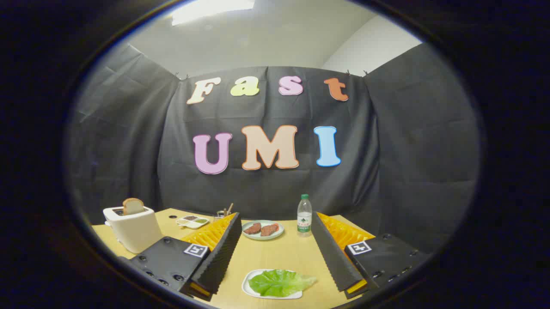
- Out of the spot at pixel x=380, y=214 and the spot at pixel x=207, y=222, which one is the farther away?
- the spot at pixel x=380, y=214
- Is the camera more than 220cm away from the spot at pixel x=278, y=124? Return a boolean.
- false
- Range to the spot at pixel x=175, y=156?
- 88.6cm
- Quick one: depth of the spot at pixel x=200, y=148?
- 91.9cm
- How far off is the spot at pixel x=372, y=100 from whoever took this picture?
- 94.2cm
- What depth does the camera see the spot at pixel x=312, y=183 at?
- 89.3cm
